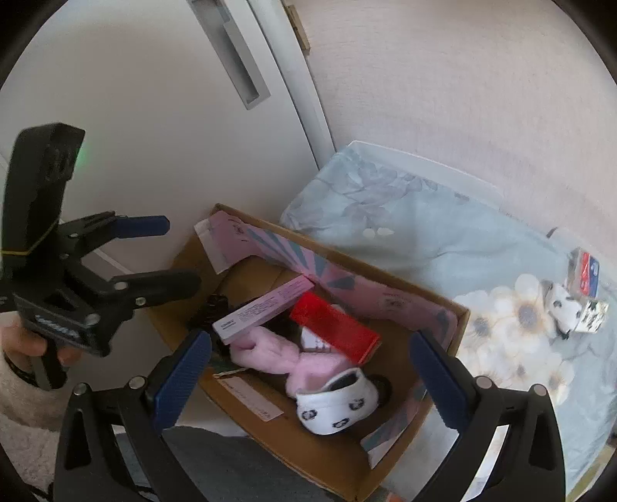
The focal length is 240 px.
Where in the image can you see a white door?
(154,135)

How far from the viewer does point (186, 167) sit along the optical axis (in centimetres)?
27.0

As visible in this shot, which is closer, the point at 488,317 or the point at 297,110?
the point at 488,317

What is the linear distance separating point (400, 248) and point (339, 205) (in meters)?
0.13

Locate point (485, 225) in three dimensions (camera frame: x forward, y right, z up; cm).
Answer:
(27.8, 26.4, 5.6)

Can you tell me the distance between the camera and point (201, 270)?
334mm

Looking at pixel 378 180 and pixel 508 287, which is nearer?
pixel 508 287

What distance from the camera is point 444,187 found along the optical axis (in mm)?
331

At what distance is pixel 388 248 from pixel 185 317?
31.5 centimetres

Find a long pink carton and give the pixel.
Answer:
(266, 309)

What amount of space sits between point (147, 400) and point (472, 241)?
1.211ft

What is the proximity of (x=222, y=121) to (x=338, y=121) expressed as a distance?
198 mm

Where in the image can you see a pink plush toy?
[278,357]

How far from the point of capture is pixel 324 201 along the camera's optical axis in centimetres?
38.7

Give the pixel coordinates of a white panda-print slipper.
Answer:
[336, 402]

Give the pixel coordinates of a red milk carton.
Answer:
(334, 332)

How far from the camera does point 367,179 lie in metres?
0.39

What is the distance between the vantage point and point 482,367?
0.651ft

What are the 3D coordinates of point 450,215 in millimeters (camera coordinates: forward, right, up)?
(306, 213, 71)

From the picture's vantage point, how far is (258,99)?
0.30 m

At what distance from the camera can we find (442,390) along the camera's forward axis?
66 mm

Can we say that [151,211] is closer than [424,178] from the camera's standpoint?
Yes
